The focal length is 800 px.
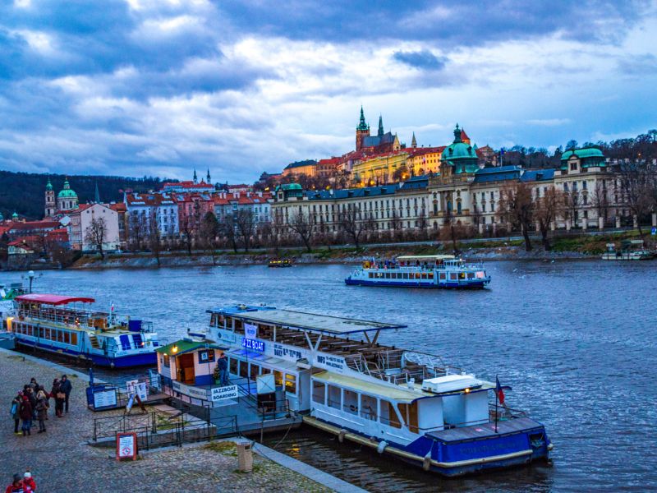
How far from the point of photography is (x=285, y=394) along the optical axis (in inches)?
1220

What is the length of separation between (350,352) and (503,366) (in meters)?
13.3

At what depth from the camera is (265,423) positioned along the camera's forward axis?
28969 mm

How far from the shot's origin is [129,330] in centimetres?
4772

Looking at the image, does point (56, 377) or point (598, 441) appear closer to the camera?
point (598, 441)

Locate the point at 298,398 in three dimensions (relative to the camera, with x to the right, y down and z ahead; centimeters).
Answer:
(-115, 583, 3047)

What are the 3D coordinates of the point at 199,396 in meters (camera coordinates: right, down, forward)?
(-5.06, 5.90, 31.30)

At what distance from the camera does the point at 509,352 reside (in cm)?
4450

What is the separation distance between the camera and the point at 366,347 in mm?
31094

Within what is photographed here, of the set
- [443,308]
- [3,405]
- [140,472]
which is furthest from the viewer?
[443,308]

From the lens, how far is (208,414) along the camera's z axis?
28469mm

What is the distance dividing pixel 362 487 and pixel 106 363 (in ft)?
84.2

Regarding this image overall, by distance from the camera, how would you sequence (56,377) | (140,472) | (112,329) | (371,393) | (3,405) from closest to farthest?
(140,472), (371,393), (3,405), (56,377), (112,329)

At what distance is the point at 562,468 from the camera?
82.4 ft

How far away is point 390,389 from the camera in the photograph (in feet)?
86.9

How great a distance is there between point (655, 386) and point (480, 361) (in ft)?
31.1

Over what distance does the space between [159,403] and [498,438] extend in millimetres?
14681

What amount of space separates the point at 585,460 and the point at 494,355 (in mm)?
18012

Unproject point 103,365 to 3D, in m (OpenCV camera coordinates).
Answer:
(-12.93, 6.83, 45.81)

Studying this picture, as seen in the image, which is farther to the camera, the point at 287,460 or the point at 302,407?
the point at 302,407

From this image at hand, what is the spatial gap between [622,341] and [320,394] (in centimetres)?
2383

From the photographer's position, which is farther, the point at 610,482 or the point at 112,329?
the point at 112,329

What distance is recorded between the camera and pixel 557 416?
1211 inches
